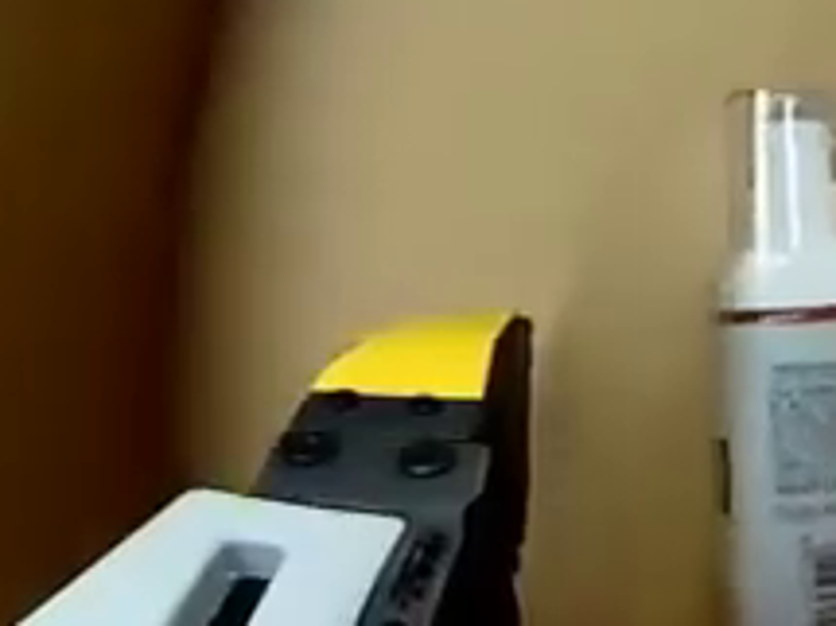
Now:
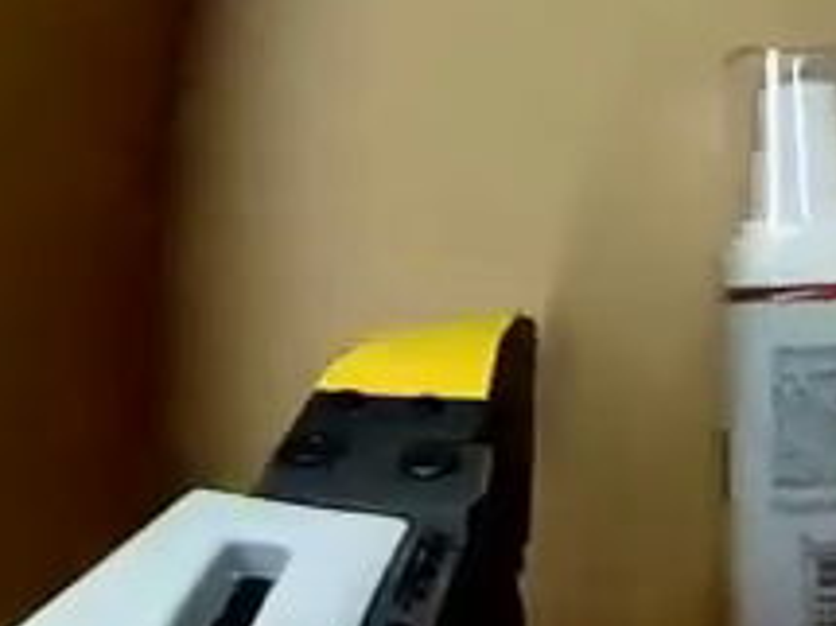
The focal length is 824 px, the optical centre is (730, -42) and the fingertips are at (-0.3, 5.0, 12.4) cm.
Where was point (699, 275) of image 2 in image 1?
[695, 295]
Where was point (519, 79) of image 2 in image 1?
[532, 109]
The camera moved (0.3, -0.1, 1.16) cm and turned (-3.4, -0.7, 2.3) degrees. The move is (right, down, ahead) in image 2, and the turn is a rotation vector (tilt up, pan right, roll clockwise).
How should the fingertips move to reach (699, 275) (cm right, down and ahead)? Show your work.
Same point in image 1: (695, 295)
Lens distortion: too large to triangulate
Depth by eye ≈ 14.3 cm
Right of the camera ≈ -0.6 cm
Down from the camera ≈ 5.8 cm
Offset = (right, down, depth) − fingertips = (-0.6, 5.8, 14.3) − (-0.3, 5.0, 12.4) = (-0.3, 0.8, 1.9) cm
Would closing now pinch that exact spot? no
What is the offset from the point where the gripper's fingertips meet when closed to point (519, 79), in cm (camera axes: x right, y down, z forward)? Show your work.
Same point in image 1: (532, 109)
Lens distortion: small
With the camera's turn undone = (532, 109) rotated by (3.4, 0.7, -2.3) degrees = (550, 66)
Disparity in x = 550 − 519 = 31 px
Pixels from centre = 550 − 730 = -180 px
Depth = (focal length × move right − pixels from centre × move ahead) / disparity = (824 × 0.3 − (-180) × 1.16) / 31 = (247.2 − (-208.8)) / 31 = 456 / 31 = 14.7 cm
Right of the camera = (x − centre x) × depth / focal length = (519 − 730) × 14.7 / 824 = -3.8 cm
Down from the camera = (y − centre y) × depth / focal length = (79 − (-42)) × 14.7 / 824 = 2.2 cm
Offset = (right, down, depth) − fingertips = (-3.8, 2.2, 14.7) − (-0.3, 5.0, 12.4) = (-3.5, -2.8, 2.3) cm
Would closing now pinch that exact spot? no
